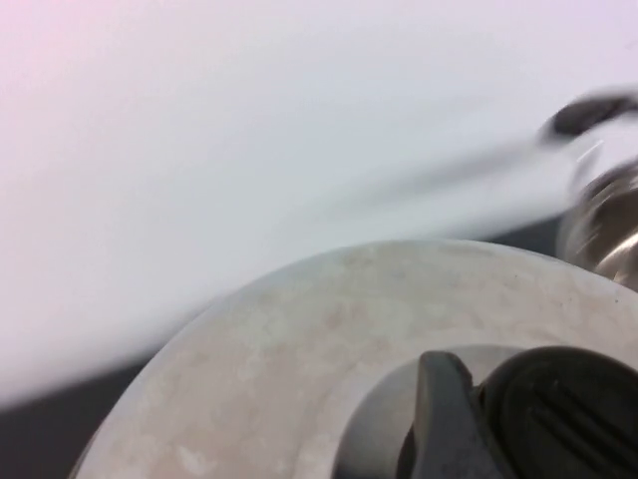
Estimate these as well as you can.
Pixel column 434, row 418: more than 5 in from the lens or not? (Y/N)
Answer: N
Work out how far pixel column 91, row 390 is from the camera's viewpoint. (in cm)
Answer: 45.2 cm or so.
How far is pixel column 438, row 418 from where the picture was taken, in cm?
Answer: It's roughly 8.6 cm from the lens.
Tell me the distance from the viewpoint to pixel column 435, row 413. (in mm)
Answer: 87 mm.
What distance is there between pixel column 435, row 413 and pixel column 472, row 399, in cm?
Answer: About 0.8 cm, straight-line.
